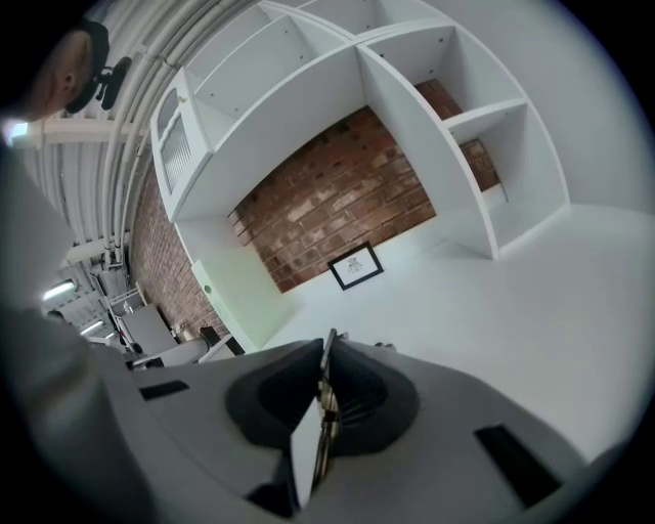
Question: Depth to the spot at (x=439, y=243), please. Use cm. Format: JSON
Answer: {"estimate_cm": 42.5}

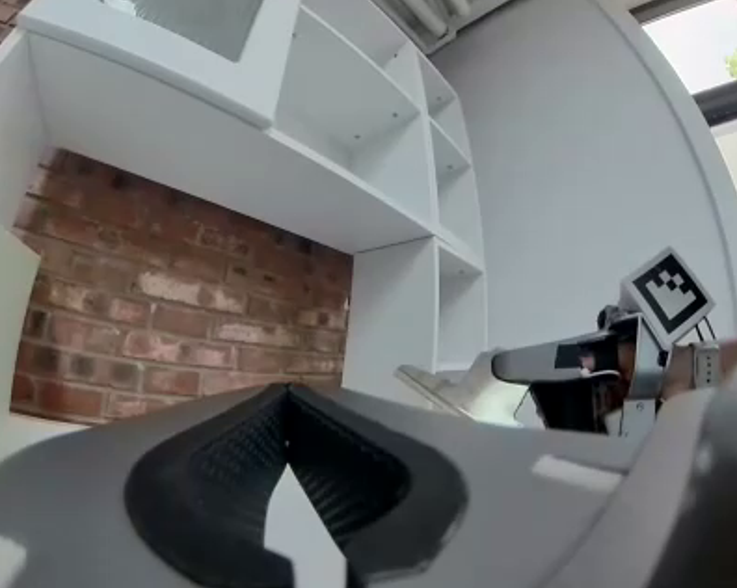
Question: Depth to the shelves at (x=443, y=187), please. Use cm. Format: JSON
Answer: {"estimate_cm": 90.9}

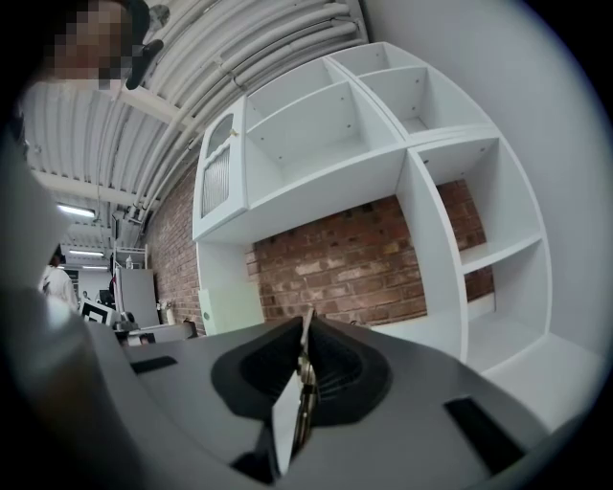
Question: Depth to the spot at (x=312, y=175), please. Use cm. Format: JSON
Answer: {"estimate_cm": 30.7}

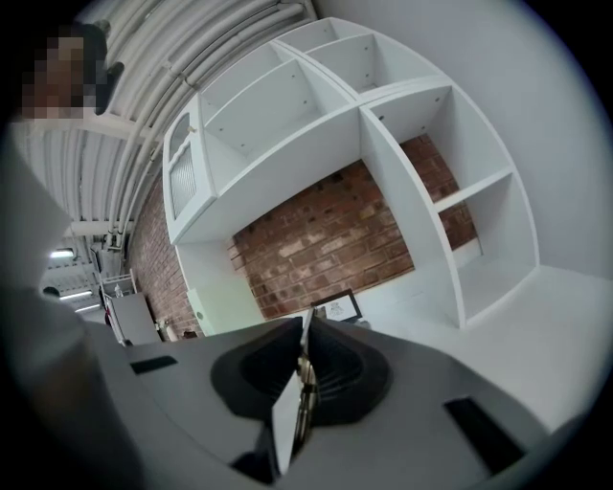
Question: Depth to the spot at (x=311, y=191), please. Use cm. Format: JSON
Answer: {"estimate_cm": 58.6}

